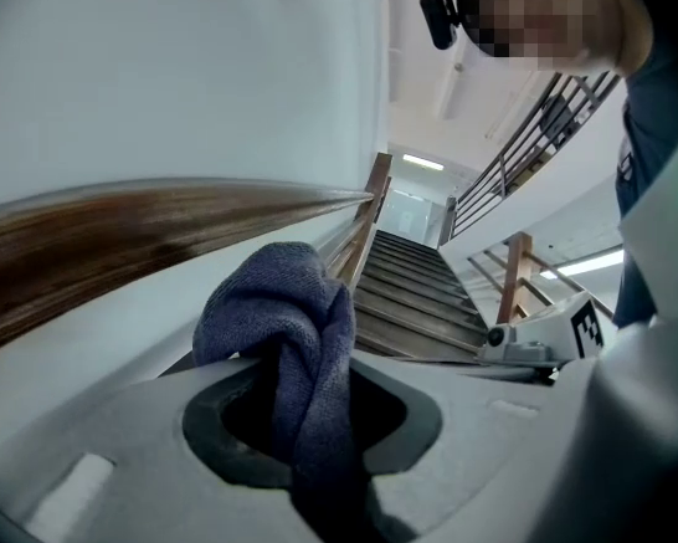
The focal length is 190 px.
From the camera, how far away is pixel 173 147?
0.373 feet

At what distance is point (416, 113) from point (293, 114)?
5.42 metres

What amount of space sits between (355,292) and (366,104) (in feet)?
3.92

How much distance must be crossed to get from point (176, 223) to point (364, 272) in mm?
1688

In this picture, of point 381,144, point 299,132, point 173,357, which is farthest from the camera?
point 381,144

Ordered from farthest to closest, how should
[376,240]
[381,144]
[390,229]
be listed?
[390,229] > [376,240] > [381,144]

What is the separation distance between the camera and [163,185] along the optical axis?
0.231 ft

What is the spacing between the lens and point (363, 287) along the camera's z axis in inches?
60.21

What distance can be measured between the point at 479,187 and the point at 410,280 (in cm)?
224.5

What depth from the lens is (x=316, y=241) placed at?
688mm

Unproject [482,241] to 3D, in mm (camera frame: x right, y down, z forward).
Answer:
(1724, -331, 1981)

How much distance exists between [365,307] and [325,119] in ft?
3.59

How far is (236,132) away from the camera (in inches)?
6.95

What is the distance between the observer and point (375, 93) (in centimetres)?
73.8

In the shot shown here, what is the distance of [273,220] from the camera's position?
0.18m

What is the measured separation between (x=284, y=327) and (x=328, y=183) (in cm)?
58.3

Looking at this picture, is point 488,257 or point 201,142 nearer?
point 201,142

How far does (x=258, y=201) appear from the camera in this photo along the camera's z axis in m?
0.14

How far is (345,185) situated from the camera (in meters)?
0.81

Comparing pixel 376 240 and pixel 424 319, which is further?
pixel 376 240

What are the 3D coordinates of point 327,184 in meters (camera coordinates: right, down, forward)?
(-0.034, -0.279, 0.562)

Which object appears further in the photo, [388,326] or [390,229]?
[390,229]

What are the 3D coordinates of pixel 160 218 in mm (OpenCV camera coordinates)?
(-89, -26, 68)
